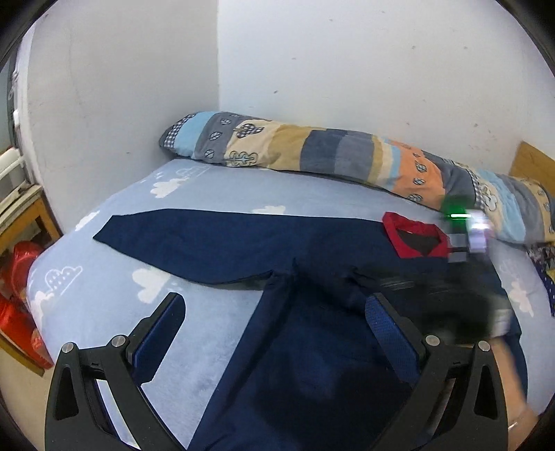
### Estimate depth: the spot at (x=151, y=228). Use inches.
About 17.4in

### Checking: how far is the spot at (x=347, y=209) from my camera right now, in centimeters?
About 53.5cm

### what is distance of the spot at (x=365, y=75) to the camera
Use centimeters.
About 79.6cm

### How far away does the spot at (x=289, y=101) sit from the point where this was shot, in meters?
About 1.016m

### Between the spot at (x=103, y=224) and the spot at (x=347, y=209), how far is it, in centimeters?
About 67.9cm

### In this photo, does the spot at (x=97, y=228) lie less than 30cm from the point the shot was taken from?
No

